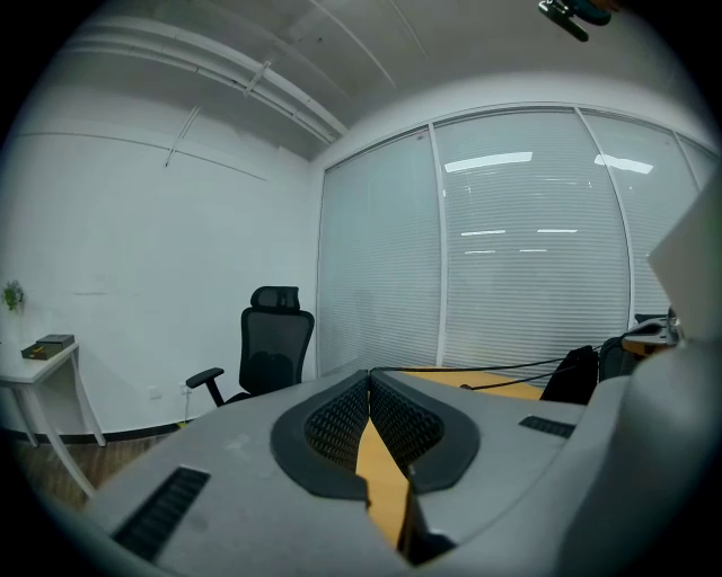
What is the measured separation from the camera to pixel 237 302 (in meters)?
1.046

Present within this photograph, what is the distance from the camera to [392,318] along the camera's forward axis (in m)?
1.065

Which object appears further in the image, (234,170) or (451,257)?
(234,170)

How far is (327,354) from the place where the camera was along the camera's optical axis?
1.399m

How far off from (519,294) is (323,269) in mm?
1363

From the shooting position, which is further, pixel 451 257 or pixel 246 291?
pixel 246 291

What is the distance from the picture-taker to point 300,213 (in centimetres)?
147.3

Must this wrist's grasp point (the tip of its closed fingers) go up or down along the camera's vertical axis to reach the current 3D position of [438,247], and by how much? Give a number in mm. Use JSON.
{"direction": "up", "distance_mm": 286}

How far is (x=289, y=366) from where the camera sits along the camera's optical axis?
2.983 ft

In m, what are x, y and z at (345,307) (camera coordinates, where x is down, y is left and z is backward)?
(0.144, 0.130, -1.282)

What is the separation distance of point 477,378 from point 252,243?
1.660 meters

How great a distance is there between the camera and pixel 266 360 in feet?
3.003

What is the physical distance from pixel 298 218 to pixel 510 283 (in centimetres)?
165.8

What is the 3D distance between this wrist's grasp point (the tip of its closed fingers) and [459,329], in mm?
901

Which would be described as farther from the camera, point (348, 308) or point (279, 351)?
point (348, 308)

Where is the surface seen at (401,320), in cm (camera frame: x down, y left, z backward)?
(20.1, -23.6, -102.7)

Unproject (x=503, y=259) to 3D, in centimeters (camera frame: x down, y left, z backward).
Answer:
(-14.4, -70.8, -70.6)

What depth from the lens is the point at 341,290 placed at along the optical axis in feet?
4.308

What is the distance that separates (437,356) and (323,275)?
3.487 ft

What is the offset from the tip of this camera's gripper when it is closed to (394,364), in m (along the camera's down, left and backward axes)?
(0.446, -0.196, -0.933)

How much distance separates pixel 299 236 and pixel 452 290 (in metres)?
1.317

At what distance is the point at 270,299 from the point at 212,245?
1.864 feet

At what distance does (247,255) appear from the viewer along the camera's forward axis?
1.106 metres

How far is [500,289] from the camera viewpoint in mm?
717

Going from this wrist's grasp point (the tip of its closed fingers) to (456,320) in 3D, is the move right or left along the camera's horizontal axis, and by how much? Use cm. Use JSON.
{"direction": "right", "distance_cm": 49.7}
